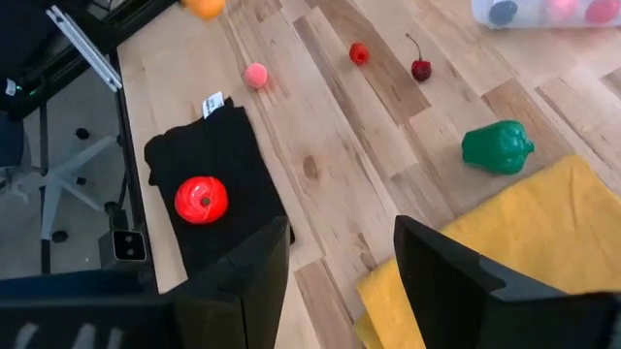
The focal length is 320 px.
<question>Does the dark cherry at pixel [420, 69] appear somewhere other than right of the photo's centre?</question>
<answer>no</answer>
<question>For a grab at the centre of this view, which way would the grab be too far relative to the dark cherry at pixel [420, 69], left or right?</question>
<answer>left</answer>
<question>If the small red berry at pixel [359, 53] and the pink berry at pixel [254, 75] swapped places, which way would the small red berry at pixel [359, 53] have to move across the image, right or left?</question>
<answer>left</answer>
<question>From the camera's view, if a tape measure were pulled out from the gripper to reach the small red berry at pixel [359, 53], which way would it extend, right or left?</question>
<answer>right</answer>
